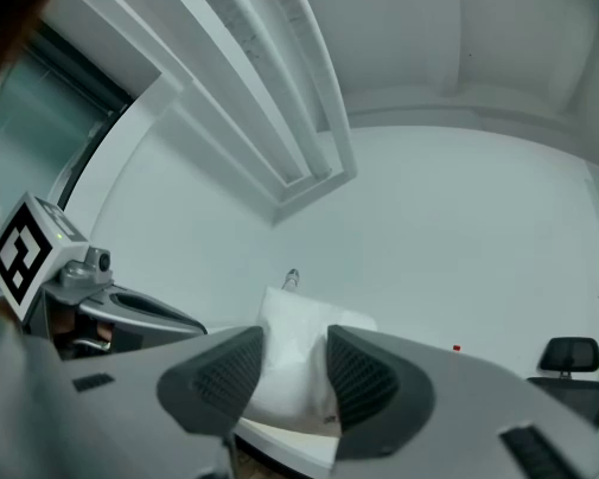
Query: Is it the case that the spot at pixel 150,289 lies farther from the camera than the spot at pixel 434,289?
Result: Nope
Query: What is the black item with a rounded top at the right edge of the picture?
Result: It looks like the back of an office chair.
Query: State how much farther from the camera the spot at pixel 332,228 is than the pack at 290,351.
Result: 96.5 cm
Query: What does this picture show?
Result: A wide-angle view from a grey gripper with dark ribbed fingertips around a white bag-like object, in a room with plain white walls and a marker cube at the left.
Query: What distance is there between the pack at 290,351 and the spot at pixel 434,289?
Result: 93.2 cm
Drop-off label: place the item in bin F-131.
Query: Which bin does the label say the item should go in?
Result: Bin F-131
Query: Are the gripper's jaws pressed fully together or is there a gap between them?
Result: There is a gap between the jaws, with a white object showing in it.
